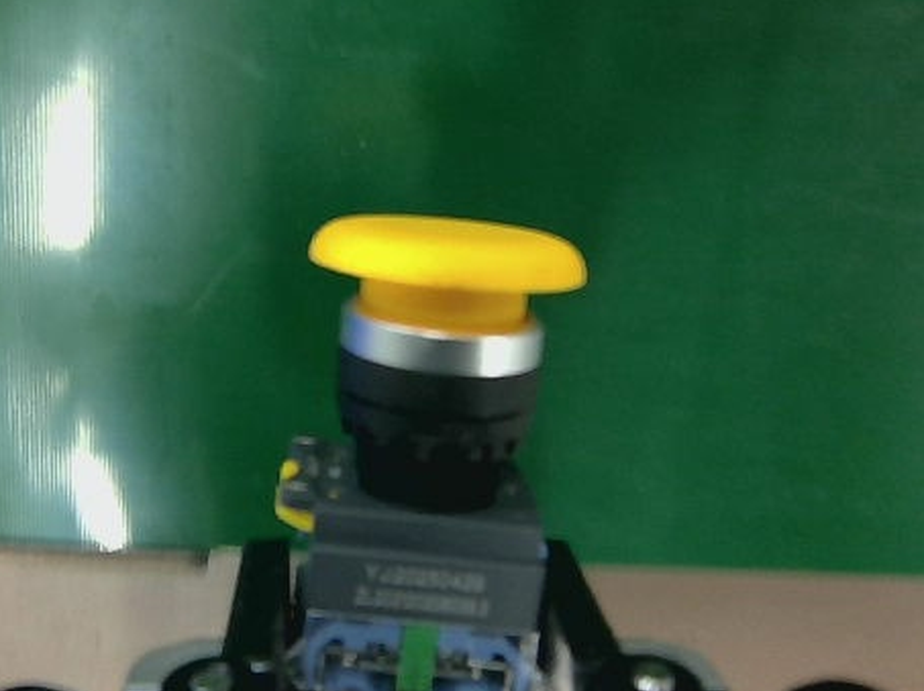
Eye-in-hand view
Is 2 cm more than the distance from the fingertips to the yellow button seen at [445, 351]?
nope
